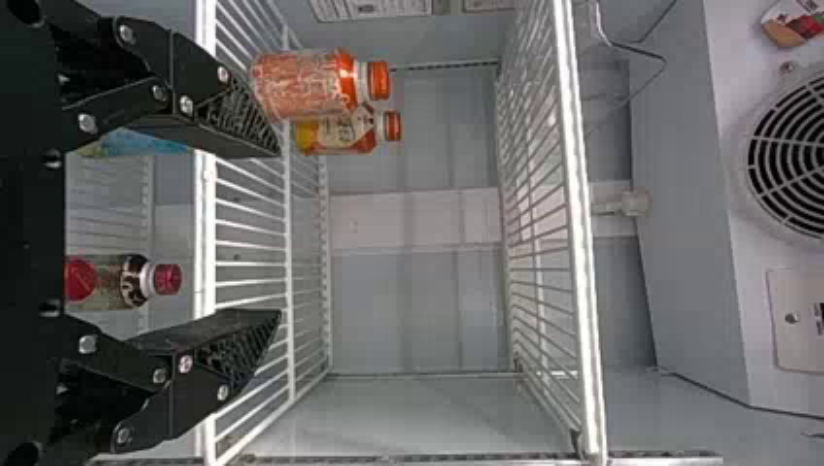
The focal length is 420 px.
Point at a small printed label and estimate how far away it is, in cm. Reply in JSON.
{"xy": [799, 315], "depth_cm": 40.6}
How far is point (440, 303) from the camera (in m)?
0.657
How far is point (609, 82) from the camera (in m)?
0.653
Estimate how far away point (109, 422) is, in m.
0.102
